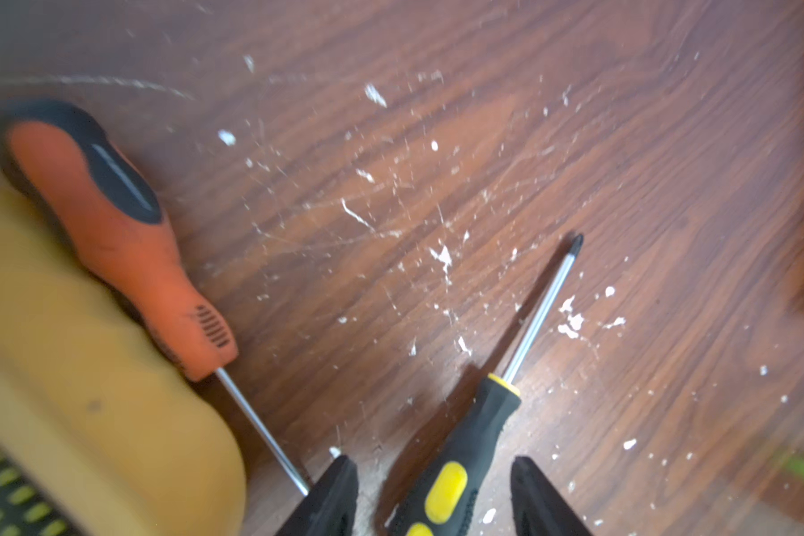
Q1. Sorting the image centre and the orange-and-black screwdriver at <82, 198> by x descending, which comes first, the object or the centre?
A1. the centre

Q2. If a box is put right beside the orange-and-black screwdriver at <82, 198> on its left-hand side in the picture, is it horizontally closer to the black-and-yellow screwdriver at <436, 509> than the orange-and-black screwdriver at <82, 198> is?
A2. no

Q3. Reading the photo as a north-up map, which of the black-and-yellow screwdriver at <436, 509> or the orange-and-black screwdriver at <82, 198> would you reach first when walking in from its northern edge?
A3. the orange-and-black screwdriver

Q4. Suppose you tipped the photo onto its side so its top edge faced right. Which of the black-and-yellow screwdriver at <436, 509> or the orange-and-black screwdriver at <82, 198> would sit nearer the right edge?
A4. the orange-and-black screwdriver

